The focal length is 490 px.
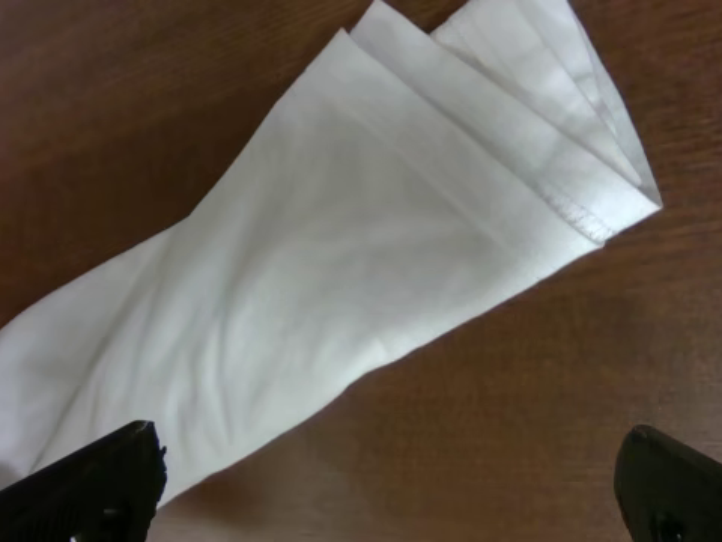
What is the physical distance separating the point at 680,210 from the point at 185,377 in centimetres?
21.1

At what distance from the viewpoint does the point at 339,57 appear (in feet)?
0.609

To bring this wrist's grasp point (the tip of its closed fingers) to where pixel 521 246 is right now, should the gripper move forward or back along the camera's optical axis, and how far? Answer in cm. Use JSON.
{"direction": "forward", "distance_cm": 7.4}

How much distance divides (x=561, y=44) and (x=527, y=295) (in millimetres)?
85

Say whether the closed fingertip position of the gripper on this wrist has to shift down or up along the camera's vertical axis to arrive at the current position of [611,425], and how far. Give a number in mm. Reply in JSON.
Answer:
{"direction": "down", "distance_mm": 19}

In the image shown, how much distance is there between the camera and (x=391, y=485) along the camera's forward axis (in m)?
0.202

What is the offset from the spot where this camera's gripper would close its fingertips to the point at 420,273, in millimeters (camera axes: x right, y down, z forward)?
(17, -34, 91)

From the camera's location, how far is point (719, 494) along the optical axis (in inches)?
2.54

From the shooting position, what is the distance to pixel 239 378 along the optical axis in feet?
0.714

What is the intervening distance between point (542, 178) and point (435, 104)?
0.156ft

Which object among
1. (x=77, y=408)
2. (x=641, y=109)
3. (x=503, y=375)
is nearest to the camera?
(x=641, y=109)

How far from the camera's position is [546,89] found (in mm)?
158

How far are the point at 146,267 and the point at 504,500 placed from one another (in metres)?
0.193

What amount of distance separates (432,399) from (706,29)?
15.5 cm

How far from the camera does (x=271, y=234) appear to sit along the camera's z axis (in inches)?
8.39

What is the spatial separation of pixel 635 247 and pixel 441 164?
0.072 meters

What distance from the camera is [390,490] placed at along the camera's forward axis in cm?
20.3

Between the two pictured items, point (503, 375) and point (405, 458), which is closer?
point (503, 375)

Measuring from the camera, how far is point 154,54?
233mm

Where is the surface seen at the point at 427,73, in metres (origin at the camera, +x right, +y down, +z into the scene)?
(0.024, -0.071, 0.175)

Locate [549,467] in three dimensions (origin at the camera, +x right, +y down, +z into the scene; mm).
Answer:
(69, 72, 174)

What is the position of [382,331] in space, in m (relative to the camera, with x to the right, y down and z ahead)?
(0.009, 0.024, 0.191)

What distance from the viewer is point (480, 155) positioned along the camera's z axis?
0.561 ft

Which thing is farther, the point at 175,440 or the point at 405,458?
the point at 175,440

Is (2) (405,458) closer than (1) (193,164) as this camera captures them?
Yes

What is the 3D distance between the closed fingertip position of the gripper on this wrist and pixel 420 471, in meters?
0.114

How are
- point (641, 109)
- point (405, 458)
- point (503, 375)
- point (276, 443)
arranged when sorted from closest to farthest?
1. point (641, 109)
2. point (503, 375)
3. point (405, 458)
4. point (276, 443)
